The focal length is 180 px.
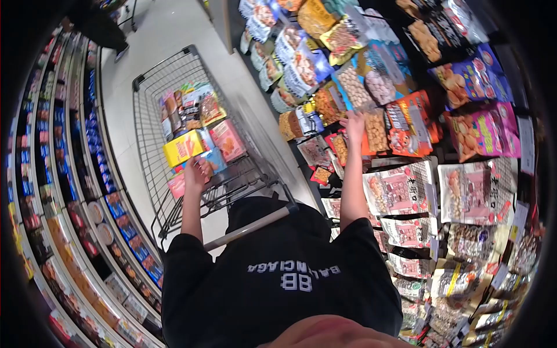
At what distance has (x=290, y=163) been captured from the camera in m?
1.414

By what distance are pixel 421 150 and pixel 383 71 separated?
24.1cm

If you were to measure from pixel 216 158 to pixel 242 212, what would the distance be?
1.208ft

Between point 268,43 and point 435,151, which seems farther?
point 268,43

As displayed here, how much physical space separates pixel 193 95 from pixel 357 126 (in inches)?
30.45

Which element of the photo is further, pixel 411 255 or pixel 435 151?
pixel 411 255

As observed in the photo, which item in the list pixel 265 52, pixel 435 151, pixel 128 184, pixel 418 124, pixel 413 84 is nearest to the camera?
pixel 418 124

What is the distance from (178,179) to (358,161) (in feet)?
2.456

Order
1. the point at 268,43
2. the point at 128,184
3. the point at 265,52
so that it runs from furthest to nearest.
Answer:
1. the point at 128,184
2. the point at 265,52
3. the point at 268,43

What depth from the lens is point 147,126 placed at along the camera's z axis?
636 millimetres

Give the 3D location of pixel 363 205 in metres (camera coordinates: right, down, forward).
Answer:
(0.219, 0.061, 0.418)

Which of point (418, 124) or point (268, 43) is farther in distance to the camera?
point (268, 43)

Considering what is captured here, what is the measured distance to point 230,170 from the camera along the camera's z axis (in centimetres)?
85.6

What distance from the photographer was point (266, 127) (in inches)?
53.27

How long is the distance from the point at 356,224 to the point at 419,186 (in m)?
0.270

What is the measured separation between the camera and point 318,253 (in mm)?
348

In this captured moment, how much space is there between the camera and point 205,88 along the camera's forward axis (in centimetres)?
80.6

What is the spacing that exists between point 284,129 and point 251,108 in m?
0.389

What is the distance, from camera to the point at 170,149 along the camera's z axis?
76.0 cm

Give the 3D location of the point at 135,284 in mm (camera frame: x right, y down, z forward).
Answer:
(-1131, 813, 892)

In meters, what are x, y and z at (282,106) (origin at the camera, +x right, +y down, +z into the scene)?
(0.031, -0.514, 1.146)

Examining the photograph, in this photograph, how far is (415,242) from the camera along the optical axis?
0.519 meters

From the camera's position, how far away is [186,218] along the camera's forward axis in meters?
0.450
